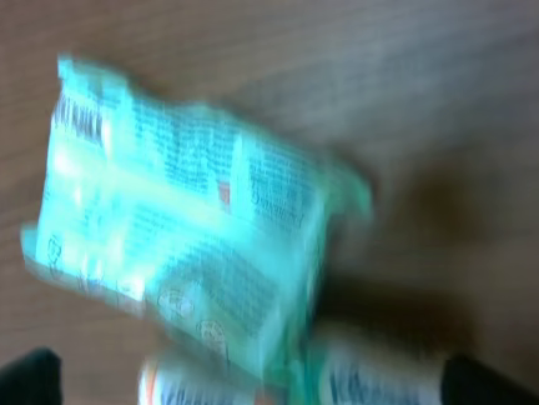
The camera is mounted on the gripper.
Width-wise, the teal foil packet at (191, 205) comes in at 10 centimetres.
